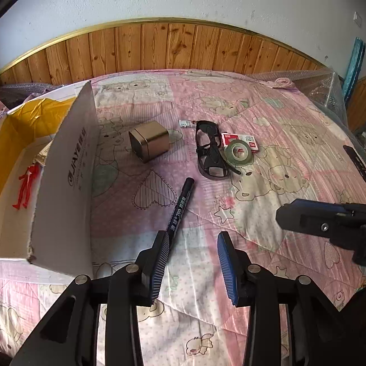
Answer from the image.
- camera depth of the cardboard box at pixel column 62, row 180: 15 cm
- the black marker at pixel column 180, row 206 distance from viewpoint: 23 cm
- depth reading for the point at column 83, row 95: 21 cm
- viewer distance to the point at column 324, row 92: 62 cm
- 3D dist the point at column 282, row 124 to the point at column 324, row 92: 63 cm
- 3D distance between the point at column 64, row 176 and the point at column 45, row 193: 5 cm
- nearer to lens (the point at column 45, row 193 / the point at column 64, row 176): the point at column 45, row 193
- the point at column 282, row 124 distance from lens: 42 cm
